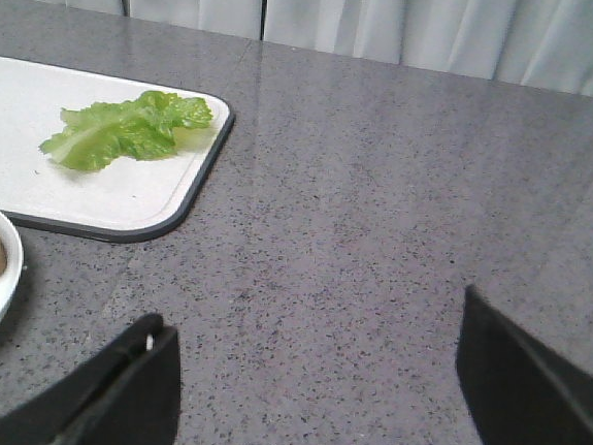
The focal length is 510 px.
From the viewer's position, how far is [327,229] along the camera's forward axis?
16.10 inches

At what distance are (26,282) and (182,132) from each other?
8.18 inches

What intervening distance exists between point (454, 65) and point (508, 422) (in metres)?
0.686

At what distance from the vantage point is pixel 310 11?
0.696m

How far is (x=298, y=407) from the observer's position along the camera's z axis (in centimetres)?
28.7

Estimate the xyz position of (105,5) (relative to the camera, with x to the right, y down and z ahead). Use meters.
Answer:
(-0.269, -0.306, 0.719)

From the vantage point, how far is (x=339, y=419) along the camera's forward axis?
0.283 m

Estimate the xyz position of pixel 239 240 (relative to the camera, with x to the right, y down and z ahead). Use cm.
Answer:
(-4.3, 1.3, 38.6)

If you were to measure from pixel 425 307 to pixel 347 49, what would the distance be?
472 millimetres

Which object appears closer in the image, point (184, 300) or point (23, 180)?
point (184, 300)

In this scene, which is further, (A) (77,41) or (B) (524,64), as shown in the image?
(B) (524,64)

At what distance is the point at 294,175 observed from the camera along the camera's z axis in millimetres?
465

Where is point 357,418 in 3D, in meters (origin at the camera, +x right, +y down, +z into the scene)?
(0.034, 0.108, 0.285)

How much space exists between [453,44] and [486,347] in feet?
2.199

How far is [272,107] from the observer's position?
56.4cm

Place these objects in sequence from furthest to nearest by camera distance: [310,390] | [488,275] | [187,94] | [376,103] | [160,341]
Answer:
1. [376,103]
2. [187,94]
3. [488,275]
4. [310,390]
5. [160,341]

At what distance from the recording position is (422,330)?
13.37 inches

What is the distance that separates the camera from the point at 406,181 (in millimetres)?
479

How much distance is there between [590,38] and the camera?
0.663 m

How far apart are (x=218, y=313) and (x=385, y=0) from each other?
504mm

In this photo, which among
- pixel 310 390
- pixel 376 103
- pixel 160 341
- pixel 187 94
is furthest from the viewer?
pixel 376 103

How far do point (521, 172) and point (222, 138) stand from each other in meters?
0.305

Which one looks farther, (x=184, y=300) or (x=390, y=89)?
(x=390, y=89)
